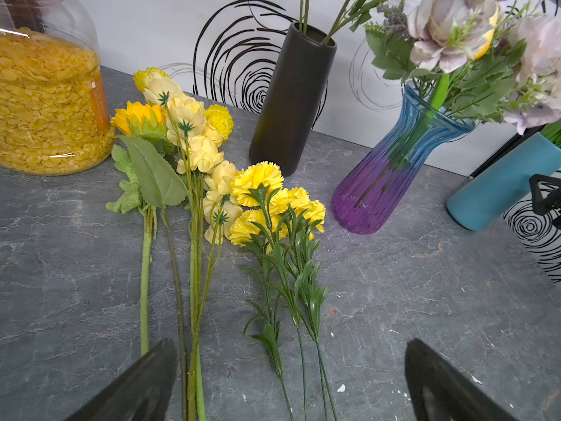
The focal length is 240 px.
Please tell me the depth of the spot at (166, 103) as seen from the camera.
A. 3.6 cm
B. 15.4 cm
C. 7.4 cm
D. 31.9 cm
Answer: D.
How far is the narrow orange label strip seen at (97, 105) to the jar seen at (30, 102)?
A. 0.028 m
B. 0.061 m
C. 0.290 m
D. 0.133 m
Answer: B.
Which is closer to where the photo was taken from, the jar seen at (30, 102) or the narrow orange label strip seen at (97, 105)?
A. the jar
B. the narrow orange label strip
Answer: A.
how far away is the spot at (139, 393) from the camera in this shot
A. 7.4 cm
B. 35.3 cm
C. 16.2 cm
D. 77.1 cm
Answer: A.
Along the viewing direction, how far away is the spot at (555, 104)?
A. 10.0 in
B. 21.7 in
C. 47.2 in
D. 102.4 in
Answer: A.
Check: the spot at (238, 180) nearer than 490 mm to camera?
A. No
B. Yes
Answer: B.
